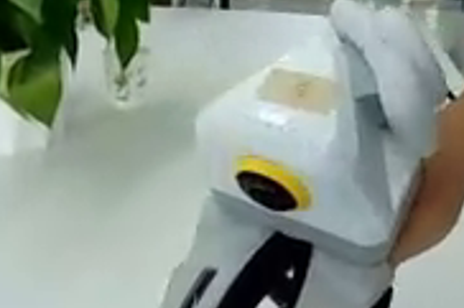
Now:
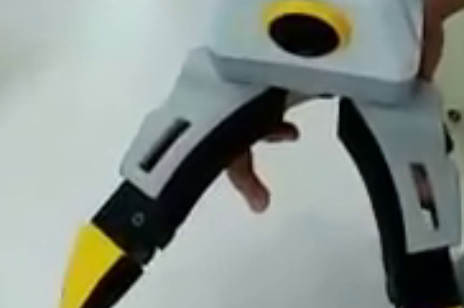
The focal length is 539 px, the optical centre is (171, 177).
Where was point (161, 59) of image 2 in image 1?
hidden
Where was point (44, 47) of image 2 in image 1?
hidden
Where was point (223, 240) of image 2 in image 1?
[435, 305]
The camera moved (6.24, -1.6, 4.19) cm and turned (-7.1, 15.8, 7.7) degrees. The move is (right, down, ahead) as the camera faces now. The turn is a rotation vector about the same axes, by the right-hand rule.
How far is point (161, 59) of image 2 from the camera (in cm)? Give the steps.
Match in image 1: hidden, so can't triangulate
Estimated depth ~ 65.3 cm
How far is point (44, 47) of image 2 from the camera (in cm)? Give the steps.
Match in image 1: hidden, so can't triangulate
Estimated depth ~ 69.9 cm
